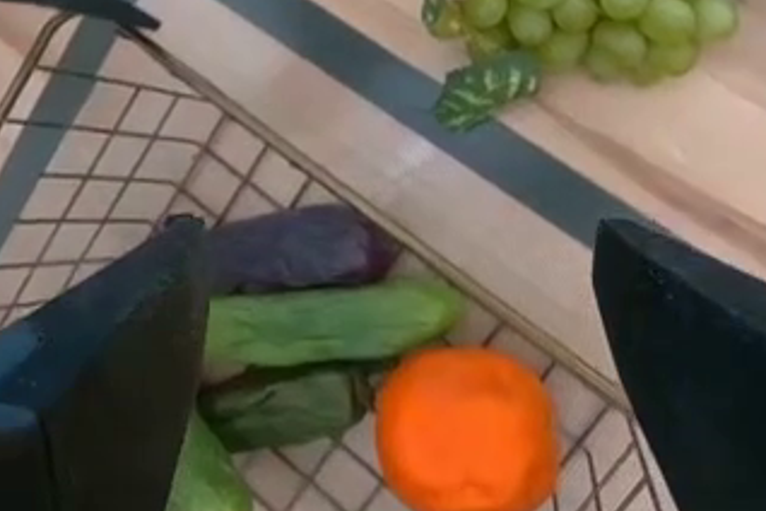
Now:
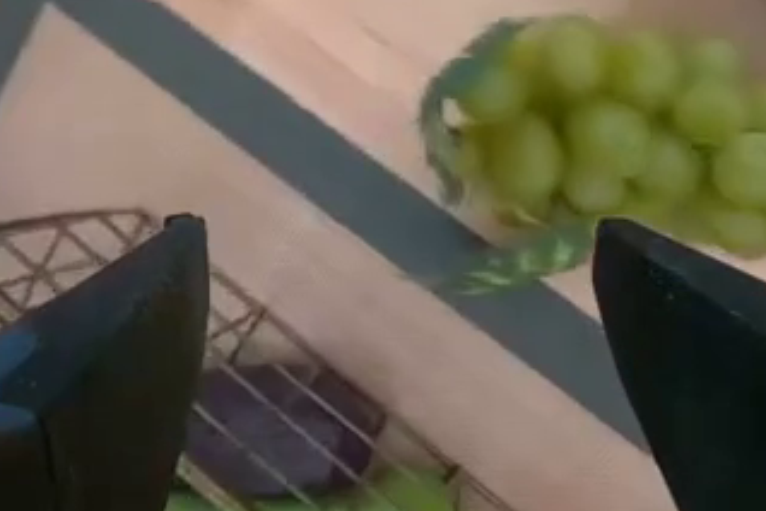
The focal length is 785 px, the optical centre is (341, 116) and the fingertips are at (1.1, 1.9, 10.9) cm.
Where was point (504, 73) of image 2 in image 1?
out of view
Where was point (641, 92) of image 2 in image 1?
out of view
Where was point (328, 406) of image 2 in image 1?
[349, 229]
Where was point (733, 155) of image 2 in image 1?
out of view
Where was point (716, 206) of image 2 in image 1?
[608, 27]
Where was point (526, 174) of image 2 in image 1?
[482, 7]
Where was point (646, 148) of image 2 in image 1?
out of view
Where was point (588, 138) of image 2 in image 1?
out of view
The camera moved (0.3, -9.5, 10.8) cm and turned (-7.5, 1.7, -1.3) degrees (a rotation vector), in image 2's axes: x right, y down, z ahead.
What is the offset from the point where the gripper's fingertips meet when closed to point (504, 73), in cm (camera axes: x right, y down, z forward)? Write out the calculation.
Same point in image 1: out of view, so can't triangulate
Depth by eye ≈ 19.1 cm
Right of the camera = (x − centre x) × depth ÷ focal length = (504 − 341) × 19.1 ÷ 785 = 4.0 cm
Down from the camera = (y − centre y) × depth ÷ focal length = (73 − 116) × 19.1 ÷ 785 = -1.0 cm
From the fingertips = (right, down, depth) − fingertips = (4.0, -1.0, 19.1) − (1.1, 1.9, 10.9) = (2.9, -2.9, 8.2) cm
Between the fingers? no
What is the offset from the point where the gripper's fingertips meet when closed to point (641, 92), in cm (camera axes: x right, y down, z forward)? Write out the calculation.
Same point in image 1: out of view, so can't triangulate
Depth by eye ≈ 19.1 cm
Right of the camera = (x − centre x) × depth ÷ focal length = (641 − 341) × 19.1 ÷ 785 = 7.3 cm
Down from the camera = (y − centre y) × depth ÷ focal length = (92 − 116) × 19.1 ÷ 785 = -0.6 cm
From the fingertips = (right, down, depth) − fingertips = (7.3, -0.6, 19.1) − (1.1, 1.9, 10.9) = (6.2, -2.5, 8.2) cm
Between the fingers? no
